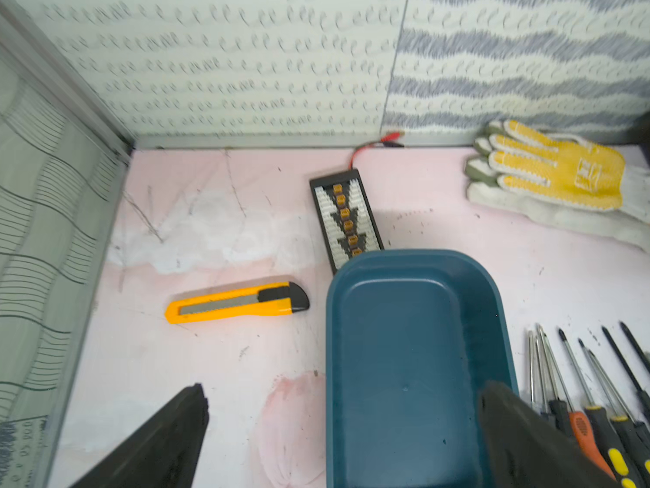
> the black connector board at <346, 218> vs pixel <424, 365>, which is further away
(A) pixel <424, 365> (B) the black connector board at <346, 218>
B
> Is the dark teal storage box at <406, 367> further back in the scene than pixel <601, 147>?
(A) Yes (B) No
B
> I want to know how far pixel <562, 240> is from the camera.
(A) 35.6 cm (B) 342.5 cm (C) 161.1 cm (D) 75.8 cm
A
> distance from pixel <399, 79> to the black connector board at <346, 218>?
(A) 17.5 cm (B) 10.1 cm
A
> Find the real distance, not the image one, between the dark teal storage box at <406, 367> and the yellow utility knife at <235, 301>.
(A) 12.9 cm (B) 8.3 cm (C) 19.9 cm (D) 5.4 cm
C
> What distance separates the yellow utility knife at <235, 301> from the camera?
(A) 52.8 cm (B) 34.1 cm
B
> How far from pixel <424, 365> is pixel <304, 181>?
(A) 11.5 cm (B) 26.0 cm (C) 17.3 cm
B
